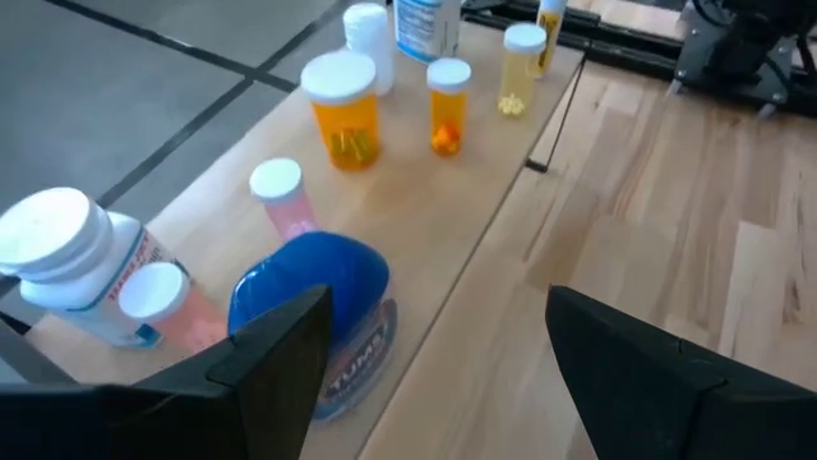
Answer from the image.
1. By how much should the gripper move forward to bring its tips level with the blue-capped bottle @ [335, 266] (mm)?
Roughly 34 mm.
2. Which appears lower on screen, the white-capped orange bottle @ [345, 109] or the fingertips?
The fingertips are lower in the picture.
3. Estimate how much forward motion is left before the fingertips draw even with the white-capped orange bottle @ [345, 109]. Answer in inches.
6.5 in along the approach axis.
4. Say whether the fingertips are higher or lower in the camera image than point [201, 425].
The fingertips are higher in the camera image.
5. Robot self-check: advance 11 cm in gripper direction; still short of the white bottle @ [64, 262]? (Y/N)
N
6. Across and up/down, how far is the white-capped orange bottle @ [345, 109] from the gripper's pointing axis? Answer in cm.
Shift 5.1 cm to the left and 4.0 cm up.
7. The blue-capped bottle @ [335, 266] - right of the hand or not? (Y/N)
N
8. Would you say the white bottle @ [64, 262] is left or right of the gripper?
Going by the photo, left.
